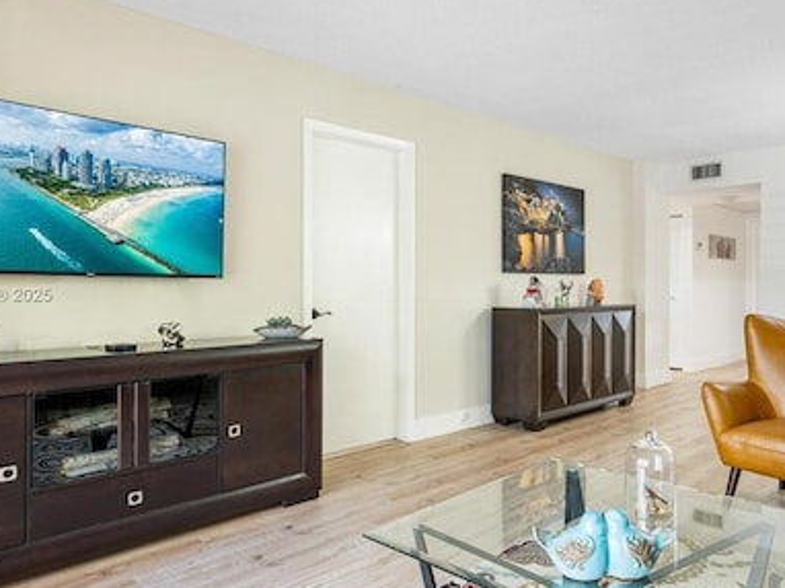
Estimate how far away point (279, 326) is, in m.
3.039
